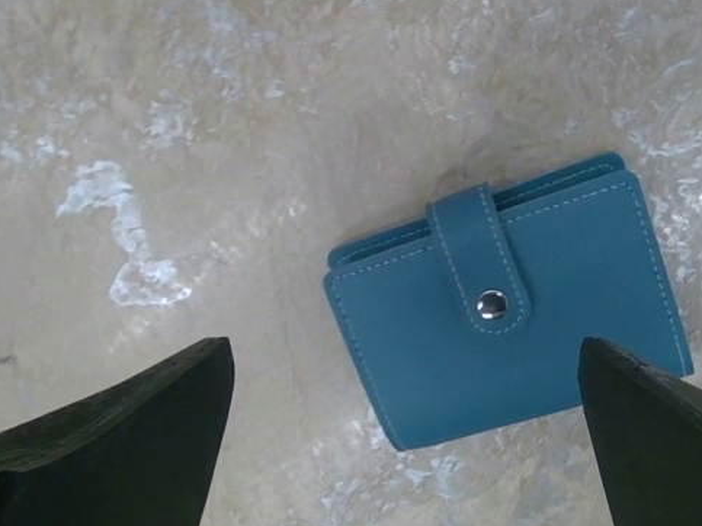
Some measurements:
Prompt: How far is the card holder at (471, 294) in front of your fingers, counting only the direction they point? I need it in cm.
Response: 4.2

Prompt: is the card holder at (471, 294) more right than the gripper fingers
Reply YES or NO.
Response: YES

